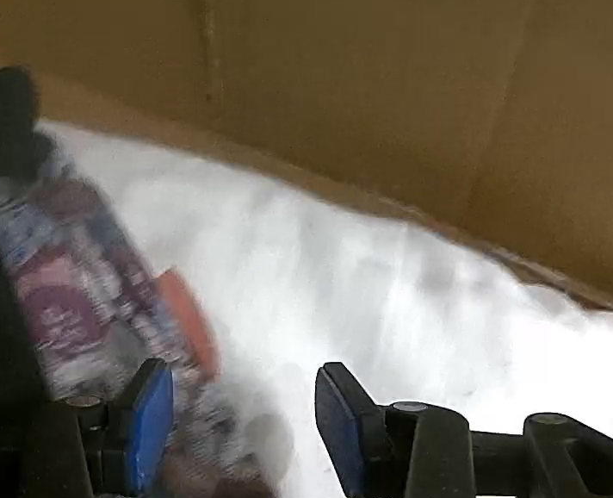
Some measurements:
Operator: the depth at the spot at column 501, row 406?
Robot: 195 millimetres
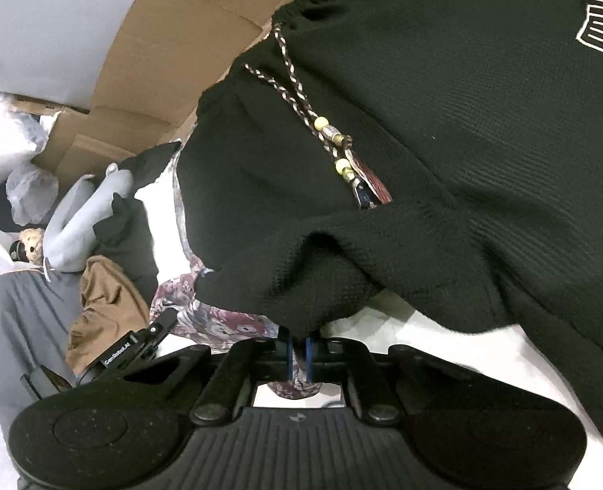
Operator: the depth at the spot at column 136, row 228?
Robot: 448 millimetres
